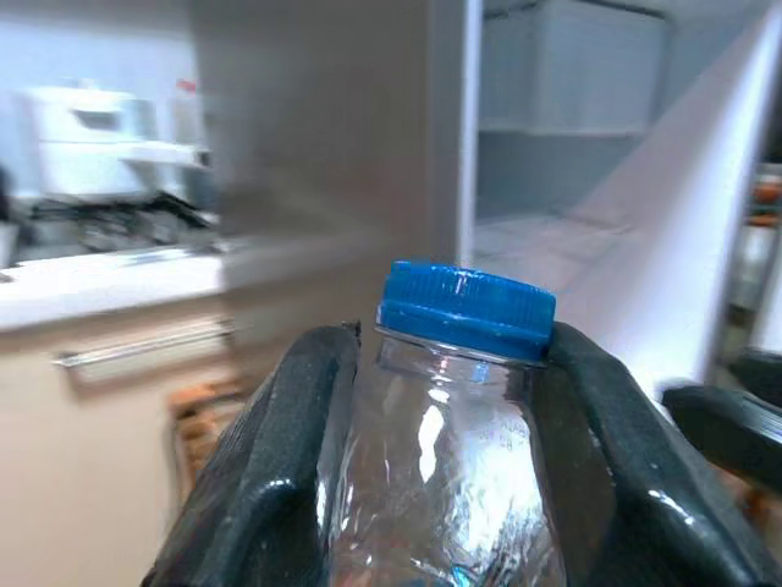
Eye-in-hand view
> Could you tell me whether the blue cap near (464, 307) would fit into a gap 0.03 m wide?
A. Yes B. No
A
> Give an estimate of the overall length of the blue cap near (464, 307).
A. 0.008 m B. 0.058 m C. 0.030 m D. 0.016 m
C
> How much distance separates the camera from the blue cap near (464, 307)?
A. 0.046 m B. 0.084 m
B
